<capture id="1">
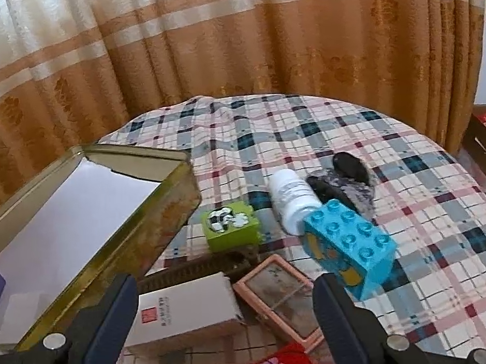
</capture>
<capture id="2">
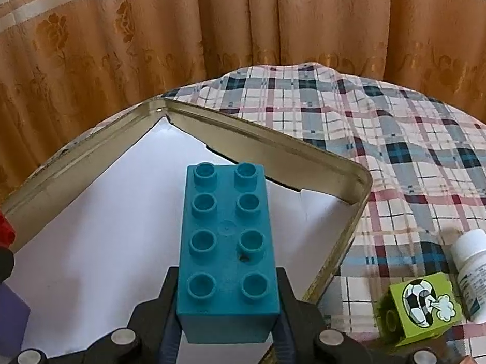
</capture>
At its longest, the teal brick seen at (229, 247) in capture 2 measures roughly 0.068 metres.
